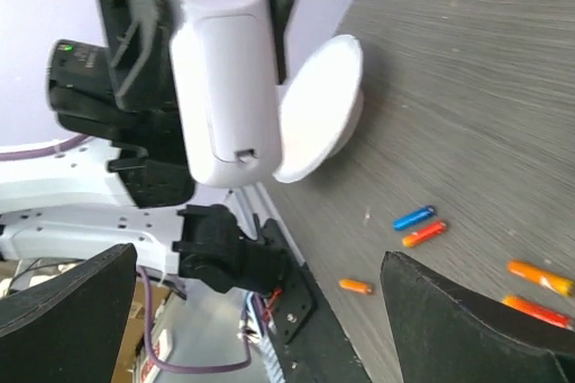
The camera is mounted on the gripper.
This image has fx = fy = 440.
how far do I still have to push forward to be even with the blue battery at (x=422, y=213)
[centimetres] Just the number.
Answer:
16.0
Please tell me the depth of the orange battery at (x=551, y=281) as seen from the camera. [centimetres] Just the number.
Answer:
27.4
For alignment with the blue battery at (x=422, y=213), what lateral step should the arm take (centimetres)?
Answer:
right 14.1
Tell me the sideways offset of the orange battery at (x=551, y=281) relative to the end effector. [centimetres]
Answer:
right 18.2
